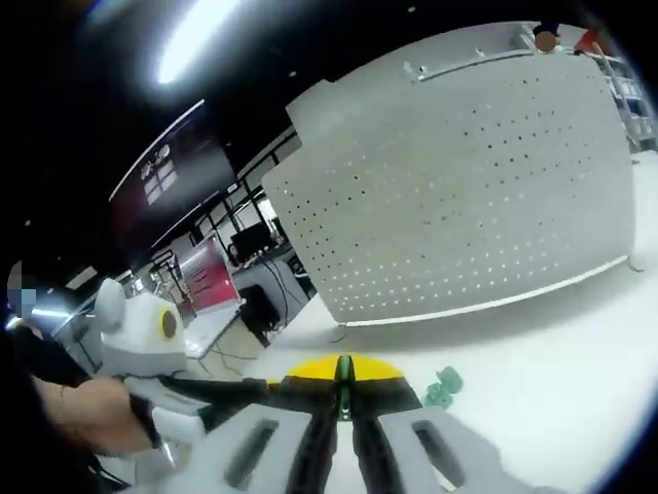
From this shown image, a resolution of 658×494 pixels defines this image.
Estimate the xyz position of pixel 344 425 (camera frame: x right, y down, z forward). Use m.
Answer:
(0.004, 0.244, 0.235)

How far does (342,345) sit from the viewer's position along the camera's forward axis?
426 mm

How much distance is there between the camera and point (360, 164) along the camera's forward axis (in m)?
0.310

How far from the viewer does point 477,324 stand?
0.965ft

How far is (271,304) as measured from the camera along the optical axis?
8.463 ft

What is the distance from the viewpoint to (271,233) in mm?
3318

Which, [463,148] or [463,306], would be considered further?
[463,306]

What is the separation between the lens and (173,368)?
11.8 cm

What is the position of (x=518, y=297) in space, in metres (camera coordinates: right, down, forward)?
(0.308, 0.079, 0.280)

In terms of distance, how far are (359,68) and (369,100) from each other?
0.530m

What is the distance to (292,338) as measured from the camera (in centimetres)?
54.0

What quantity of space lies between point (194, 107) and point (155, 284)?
4.550 metres

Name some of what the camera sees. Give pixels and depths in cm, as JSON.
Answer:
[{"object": "mounting plate", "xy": [483, 196], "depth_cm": 25.0}, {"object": "green hooks", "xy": [444, 388], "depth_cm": 21.8}]

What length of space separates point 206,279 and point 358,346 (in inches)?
23.33

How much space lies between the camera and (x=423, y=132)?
0.821ft

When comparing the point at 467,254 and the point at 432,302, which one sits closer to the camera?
the point at 467,254

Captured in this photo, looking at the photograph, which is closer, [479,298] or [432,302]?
[479,298]

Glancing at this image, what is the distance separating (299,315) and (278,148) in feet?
12.658
